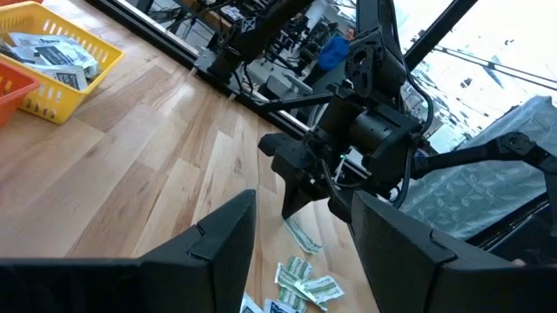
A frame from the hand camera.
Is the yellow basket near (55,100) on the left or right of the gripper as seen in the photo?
Left
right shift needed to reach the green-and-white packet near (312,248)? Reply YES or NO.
YES
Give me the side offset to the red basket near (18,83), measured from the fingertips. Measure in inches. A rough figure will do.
Left 10 inches
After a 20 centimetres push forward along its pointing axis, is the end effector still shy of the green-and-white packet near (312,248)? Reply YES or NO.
YES
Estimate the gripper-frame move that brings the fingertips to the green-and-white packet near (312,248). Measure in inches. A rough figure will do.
Right 2 inches; down 9 inches; forward 11 inches
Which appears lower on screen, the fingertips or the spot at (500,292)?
The spot at (500,292)
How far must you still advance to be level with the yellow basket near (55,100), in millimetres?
193 millimetres
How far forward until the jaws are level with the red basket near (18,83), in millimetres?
162 millimetres
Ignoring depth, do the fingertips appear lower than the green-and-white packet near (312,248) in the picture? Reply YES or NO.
NO
